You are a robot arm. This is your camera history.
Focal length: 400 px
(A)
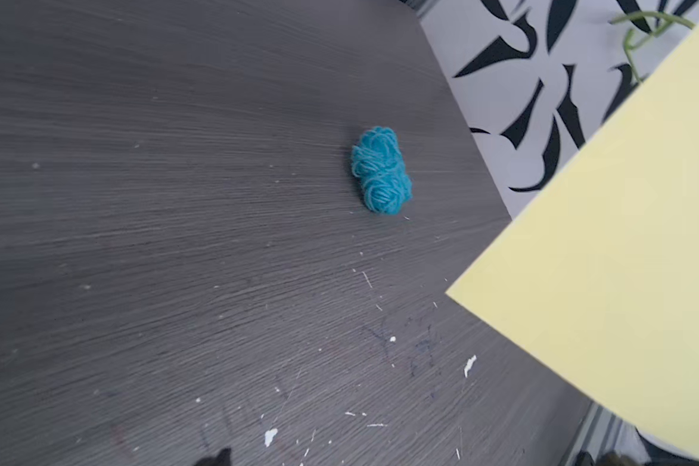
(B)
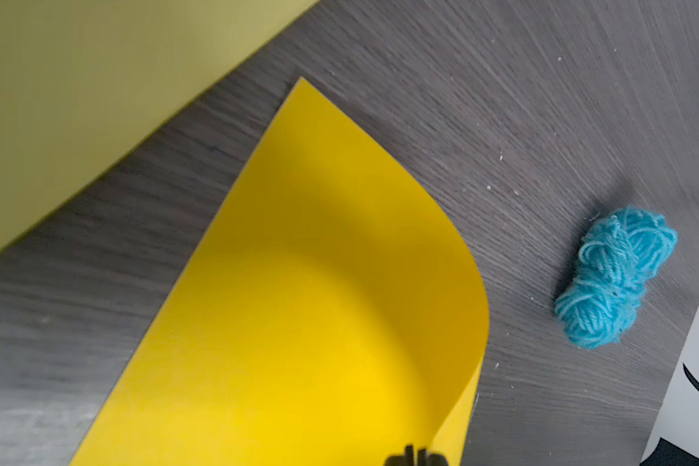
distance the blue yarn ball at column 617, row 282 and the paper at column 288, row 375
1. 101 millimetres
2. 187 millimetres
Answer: 2
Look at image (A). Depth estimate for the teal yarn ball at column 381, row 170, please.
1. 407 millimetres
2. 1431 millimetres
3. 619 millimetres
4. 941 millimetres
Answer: 1
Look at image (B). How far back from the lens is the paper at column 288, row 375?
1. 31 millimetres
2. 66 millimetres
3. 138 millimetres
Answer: 3
